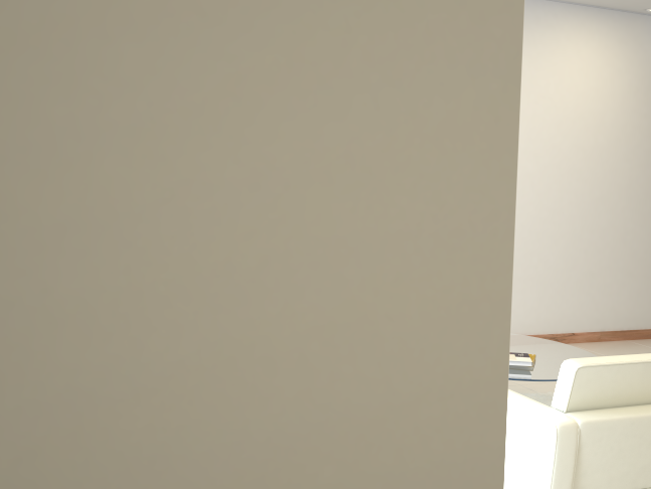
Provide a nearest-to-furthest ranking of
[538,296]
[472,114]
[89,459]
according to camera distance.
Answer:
[89,459], [472,114], [538,296]

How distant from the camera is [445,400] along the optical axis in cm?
107

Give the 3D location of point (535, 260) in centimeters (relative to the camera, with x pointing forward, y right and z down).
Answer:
(815, 194, 14)

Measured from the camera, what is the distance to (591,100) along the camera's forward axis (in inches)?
324

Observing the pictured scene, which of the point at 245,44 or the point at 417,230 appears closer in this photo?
the point at 245,44

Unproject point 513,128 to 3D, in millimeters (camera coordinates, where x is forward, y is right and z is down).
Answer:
(1066, 230, -141)

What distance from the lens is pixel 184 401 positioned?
3.10 feet

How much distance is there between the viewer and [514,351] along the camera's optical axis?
5.89 metres

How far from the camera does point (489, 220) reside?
1.07 meters

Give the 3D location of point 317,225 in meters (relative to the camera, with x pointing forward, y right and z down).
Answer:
(0.98, -0.01, -0.02)

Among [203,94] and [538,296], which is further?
[538,296]

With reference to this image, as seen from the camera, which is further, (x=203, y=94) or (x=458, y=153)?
(x=458, y=153)

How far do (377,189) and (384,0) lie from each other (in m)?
0.21

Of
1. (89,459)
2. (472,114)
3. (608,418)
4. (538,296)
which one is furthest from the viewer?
(538,296)

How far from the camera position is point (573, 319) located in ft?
27.5

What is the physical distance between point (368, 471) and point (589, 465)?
2344 mm

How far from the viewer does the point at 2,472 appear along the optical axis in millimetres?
883

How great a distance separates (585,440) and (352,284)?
236 centimetres

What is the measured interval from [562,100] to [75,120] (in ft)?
25.4

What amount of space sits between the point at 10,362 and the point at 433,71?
54 cm

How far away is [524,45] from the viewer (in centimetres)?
789

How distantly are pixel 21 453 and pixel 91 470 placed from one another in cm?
7

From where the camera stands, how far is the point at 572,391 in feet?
10.3
